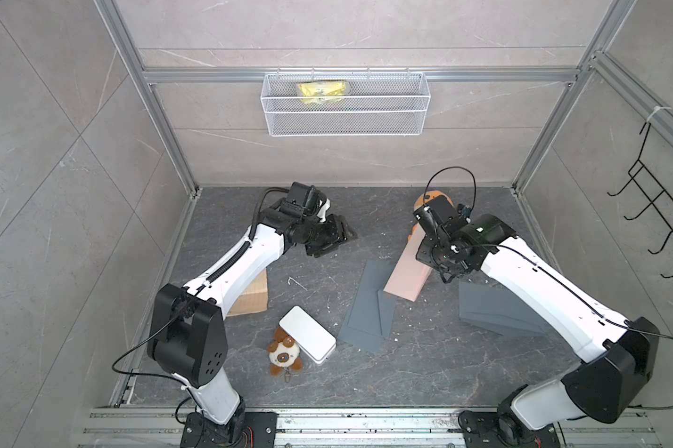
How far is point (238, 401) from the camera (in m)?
0.658
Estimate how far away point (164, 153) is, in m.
1.110
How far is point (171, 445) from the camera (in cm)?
73.5
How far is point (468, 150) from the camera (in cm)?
115.4
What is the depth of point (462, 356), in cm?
85.6
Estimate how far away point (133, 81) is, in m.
0.926
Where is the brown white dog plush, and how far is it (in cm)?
(284, 351), 82.9 cm
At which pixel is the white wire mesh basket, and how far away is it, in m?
(302, 104), 0.907 m
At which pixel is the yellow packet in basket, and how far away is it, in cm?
(314, 92), 85.5 cm
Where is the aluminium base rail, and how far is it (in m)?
(117, 444), 0.738 m
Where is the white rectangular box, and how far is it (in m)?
(312, 338), 0.834 m
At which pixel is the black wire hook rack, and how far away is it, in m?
(640, 172), 0.776 m
